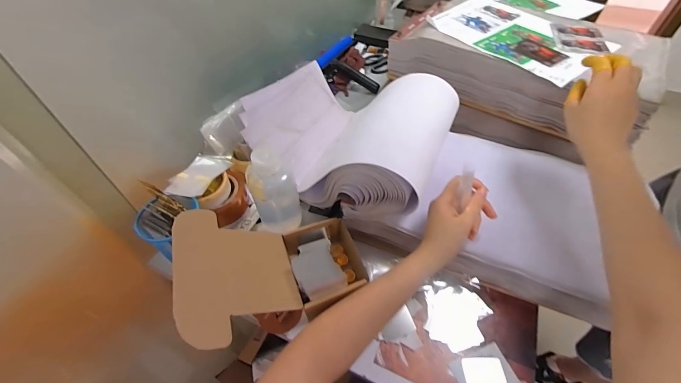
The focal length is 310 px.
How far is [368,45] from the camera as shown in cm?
104.1

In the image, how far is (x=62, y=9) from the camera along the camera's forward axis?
1.579ft

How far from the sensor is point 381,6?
3.332 ft

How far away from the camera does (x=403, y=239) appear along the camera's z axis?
484 millimetres

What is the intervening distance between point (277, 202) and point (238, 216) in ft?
0.37

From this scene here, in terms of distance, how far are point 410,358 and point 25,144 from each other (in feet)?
1.80

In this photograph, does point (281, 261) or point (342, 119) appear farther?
point (342, 119)

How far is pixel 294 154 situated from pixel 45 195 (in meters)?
0.38

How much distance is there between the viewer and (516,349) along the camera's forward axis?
0.43 meters

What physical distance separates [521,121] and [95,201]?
0.75m

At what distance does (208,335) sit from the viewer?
32.8 cm

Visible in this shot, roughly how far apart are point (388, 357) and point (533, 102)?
0.50 metres

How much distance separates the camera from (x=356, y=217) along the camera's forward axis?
498 mm

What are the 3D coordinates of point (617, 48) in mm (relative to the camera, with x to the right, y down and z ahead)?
(505, -260, 568)

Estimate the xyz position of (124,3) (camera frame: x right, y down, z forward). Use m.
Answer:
(-0.437, -0.381, 0.631)

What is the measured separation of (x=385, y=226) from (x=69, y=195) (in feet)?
1.50

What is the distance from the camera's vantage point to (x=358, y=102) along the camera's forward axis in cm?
86.3

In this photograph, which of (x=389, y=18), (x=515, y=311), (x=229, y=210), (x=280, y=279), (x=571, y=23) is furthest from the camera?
(x=389, y=18)

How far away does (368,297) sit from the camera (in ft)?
1.37

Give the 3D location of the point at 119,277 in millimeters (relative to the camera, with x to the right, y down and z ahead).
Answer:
(-405, 157, 572)

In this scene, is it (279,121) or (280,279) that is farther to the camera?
(279,121)

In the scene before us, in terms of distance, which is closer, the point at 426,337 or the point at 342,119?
the point at 426,337

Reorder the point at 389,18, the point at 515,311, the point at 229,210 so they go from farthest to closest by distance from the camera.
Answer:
the point at 389,18 > the point at 229,210 > the point at 515,311
